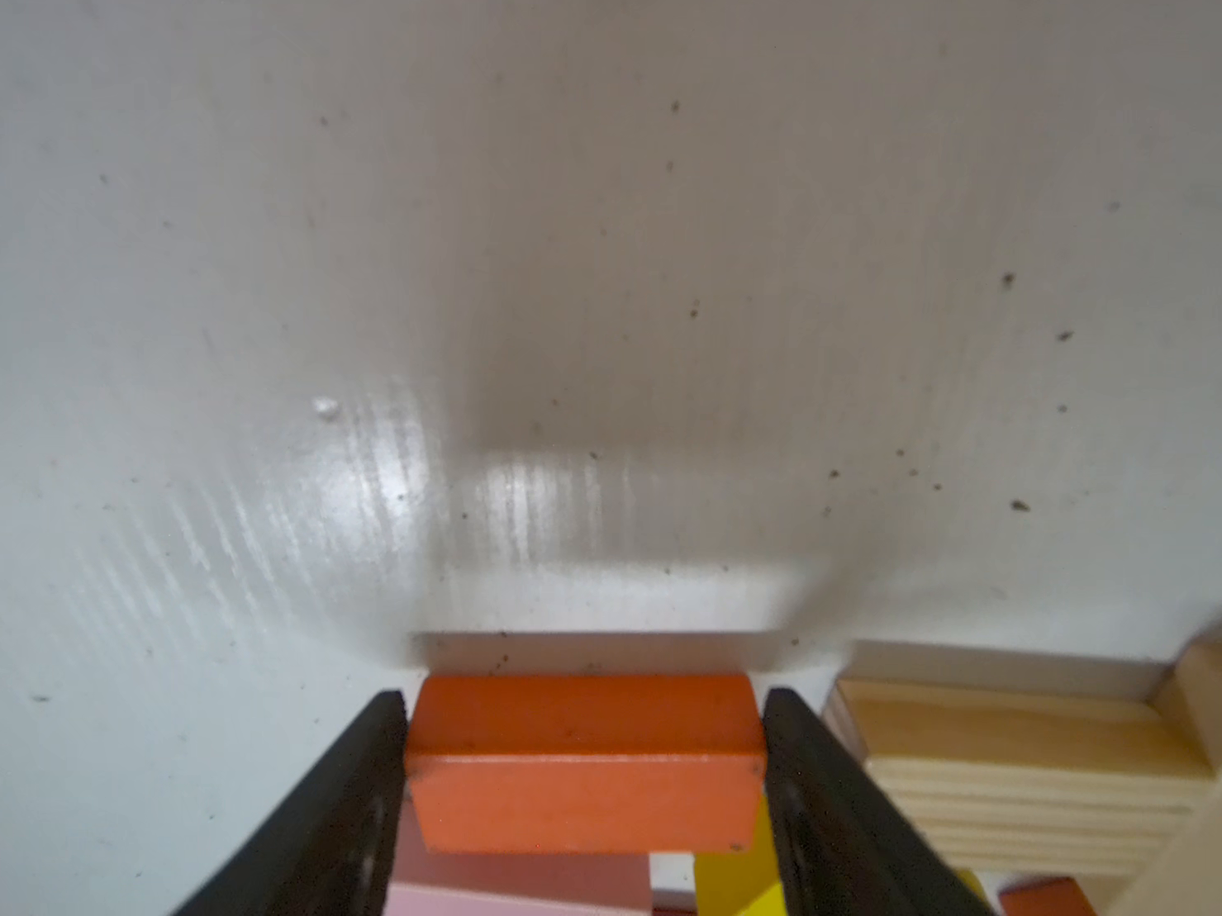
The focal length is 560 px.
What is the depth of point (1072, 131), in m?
0.07
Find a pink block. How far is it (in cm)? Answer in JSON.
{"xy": [438, 883], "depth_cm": 10.8}
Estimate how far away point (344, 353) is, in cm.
7.9
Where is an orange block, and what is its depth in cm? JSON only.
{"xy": [548, 762], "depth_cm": 9.1}
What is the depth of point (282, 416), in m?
0.08
